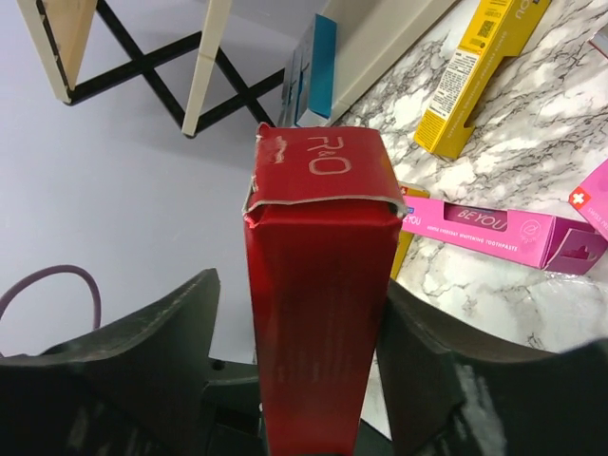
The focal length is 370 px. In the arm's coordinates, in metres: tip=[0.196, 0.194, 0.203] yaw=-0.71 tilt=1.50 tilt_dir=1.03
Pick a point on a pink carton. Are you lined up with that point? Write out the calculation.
Pink carton: at (549, 242)
Going straight down, the gripper lands at: (600, 325)
Gap right in the image ≈ 0.012 m (measured parallel to the ground, though from here the point appears left of the landing spot)
Gap up in the image ≈ 0.042 m
Image right, in the arm's axes = (cos(yaw), sin(yaw)) = (cos(-0.71), sin(-0.71)) = (0.758, -0.652)
Image up, in the arm's axes = (-sin(yaw), cos(yaw)) = (0.652, 0.758)
Move = gap right × image right + gap up × image up = 0.012 × (0.758, -0.652) + 0.042 × (0.652, 0.758) = (0.036, 0.024) m
New position = tip + move = (0.196, 0.194) + (0.036, 0.024) = (0.232, 0.218) m
Distance to move = √(0.036² + 0.024²) = 0.043 m
Lined up (within 0.02 m)? 0.043 ≥ 0.02, so no
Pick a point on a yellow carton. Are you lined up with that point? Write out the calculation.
Yellow carton: at (501, 28)
Going straight down, the gripper lands at: (600, 325)
Gap right in the image ≈ 0.035 m (measured parallel to the ground, though from here the point appears left of the landing spot)
Gap up in the image ≈ 0.215 m
Image right, in the arm's axes = (cos(yaw), sin(yaw)) = (cos(-0.71), sin(-0.71)) = (0.758, -0.652)
Image up, in the arm's axes = (-sin(yaw), cos(yaw)) = (0.652, 0.758)
Move = gap right × image right + gap up × image up = 0.035 × (0.758, -0.652) + 0.215 × (0.652, 0.758) = (0.167, 0.140) m
New position = tip + move = (0.196, 0.194) + (0.167, 0.140) = (0.363, 0.334) m
Distance to move = √(0.167² + 0.140²) = 0.218 m
Lined up (within 0.02 m)? 0.218 ≥ 0.02, so no
